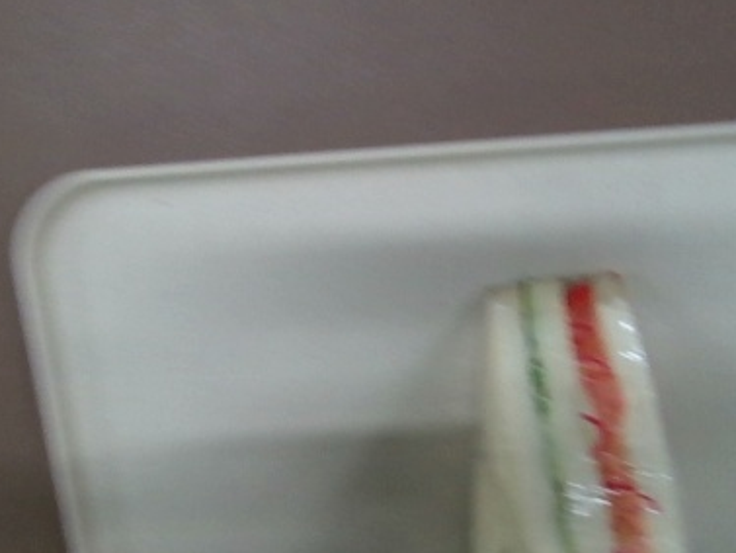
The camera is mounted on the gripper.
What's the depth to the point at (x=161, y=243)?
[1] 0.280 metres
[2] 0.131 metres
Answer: [1] 0.280 metres
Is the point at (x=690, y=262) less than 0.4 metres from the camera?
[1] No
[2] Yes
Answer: [2] Yes
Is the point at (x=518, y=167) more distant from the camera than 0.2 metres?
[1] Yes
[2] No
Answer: [1] Yes
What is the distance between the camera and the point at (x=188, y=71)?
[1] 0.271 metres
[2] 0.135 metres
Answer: [1] 0.271 metres
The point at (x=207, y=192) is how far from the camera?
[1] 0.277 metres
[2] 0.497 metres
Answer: [1] 0.277 metres
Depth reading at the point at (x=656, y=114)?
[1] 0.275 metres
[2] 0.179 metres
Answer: [1] 0.275 metres
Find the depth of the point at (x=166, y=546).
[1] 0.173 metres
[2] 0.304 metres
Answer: [2] 0.304 metres
